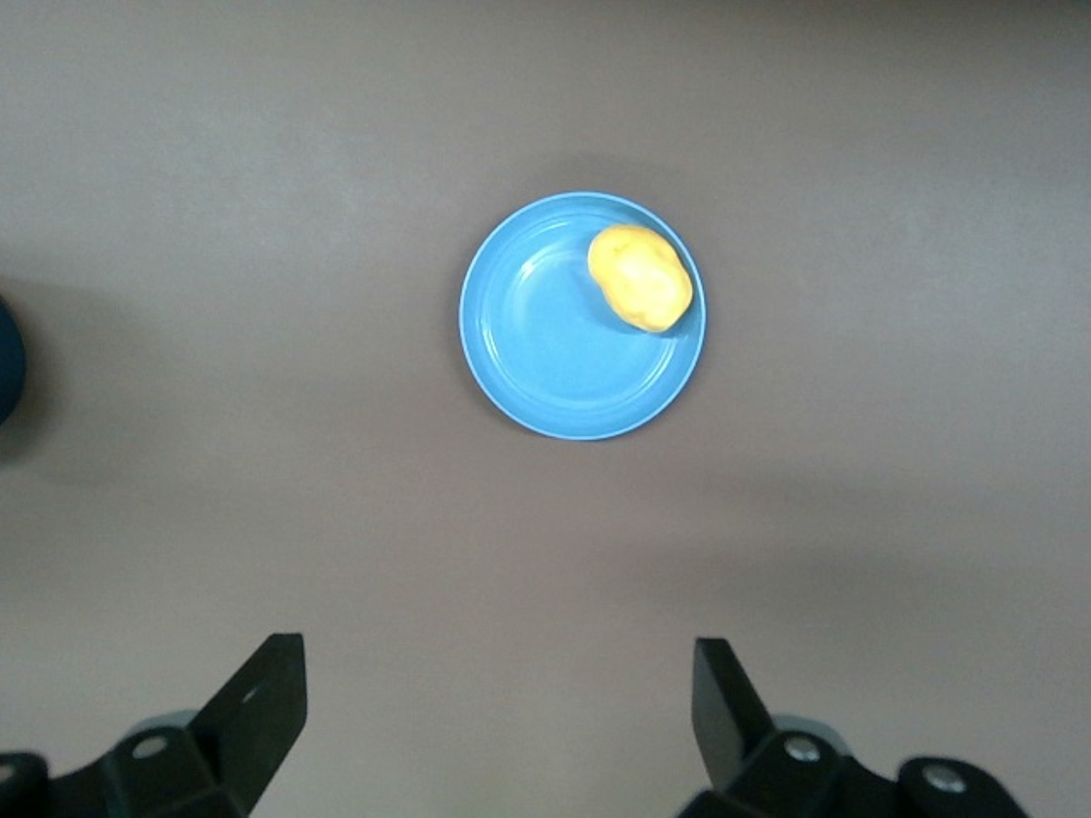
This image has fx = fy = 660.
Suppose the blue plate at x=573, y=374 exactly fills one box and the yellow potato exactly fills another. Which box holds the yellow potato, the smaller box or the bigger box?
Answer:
the smaller box
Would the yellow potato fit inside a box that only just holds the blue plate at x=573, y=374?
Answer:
yes
